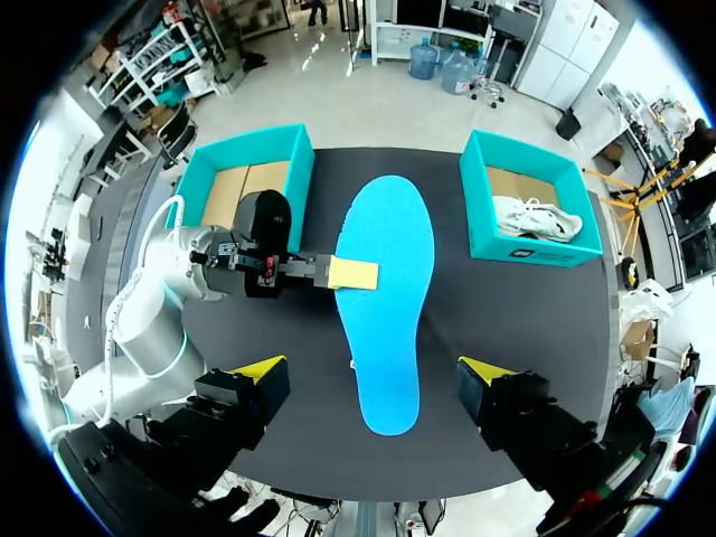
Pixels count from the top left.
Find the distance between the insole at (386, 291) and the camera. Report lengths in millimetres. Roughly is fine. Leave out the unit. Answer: 200
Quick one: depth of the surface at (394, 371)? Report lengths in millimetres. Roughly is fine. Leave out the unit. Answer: 206
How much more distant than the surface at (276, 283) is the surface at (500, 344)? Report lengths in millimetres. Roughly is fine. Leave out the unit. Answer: 292
